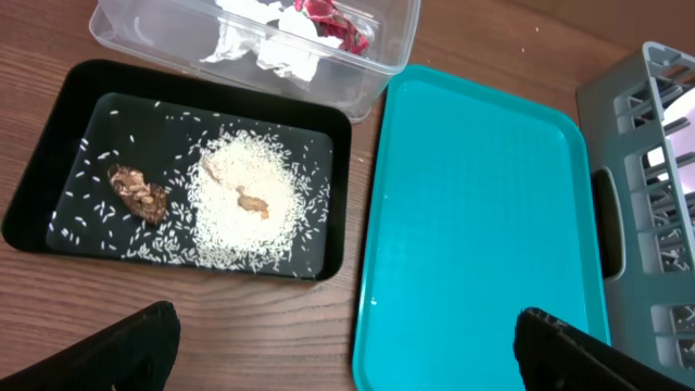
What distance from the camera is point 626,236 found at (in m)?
0.429

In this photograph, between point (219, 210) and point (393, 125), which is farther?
point (393, 125)

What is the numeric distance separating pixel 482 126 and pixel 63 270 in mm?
489

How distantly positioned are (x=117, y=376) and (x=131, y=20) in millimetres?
411

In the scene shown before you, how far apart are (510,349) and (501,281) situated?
2.84 inches

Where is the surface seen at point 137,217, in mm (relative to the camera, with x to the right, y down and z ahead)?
(-196, 20, 325)

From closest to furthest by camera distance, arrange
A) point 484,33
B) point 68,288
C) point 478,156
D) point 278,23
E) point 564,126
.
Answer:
point 68,288, point 278,23, point 478,156, point 564,126, point 484,33

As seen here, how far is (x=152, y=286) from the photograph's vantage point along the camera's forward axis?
313 mm

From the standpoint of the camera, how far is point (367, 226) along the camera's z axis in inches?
15.25

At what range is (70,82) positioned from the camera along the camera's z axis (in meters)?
0.310

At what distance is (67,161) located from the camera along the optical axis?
31.9 centimetres

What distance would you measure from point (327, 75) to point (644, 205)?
40.6cm

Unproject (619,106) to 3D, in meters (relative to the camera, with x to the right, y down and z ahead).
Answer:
(0.375, -0.124, 0.483)

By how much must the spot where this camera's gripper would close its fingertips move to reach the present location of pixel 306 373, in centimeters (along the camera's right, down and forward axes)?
(-3.8, 12.9, 22.8)

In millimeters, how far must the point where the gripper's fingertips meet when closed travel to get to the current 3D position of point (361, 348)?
260

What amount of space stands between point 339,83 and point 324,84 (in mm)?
18

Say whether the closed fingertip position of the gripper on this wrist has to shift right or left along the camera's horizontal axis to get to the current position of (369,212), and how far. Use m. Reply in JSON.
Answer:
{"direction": "right", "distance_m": 0.024}

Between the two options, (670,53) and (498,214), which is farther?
(670,53)

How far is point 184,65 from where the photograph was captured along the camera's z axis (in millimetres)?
386

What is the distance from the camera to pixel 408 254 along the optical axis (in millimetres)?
386

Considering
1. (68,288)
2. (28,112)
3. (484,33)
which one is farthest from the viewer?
(484,33)

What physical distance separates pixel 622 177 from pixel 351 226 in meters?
0.366

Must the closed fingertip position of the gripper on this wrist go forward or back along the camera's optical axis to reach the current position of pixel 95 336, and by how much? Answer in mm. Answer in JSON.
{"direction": "back", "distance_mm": 24}

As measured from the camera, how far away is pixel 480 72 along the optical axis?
517 millimetres

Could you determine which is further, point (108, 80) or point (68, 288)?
point (108, 80)

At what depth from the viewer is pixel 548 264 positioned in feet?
1.417

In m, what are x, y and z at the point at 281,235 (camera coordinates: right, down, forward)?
(-0.067, 0.039, 0.355)
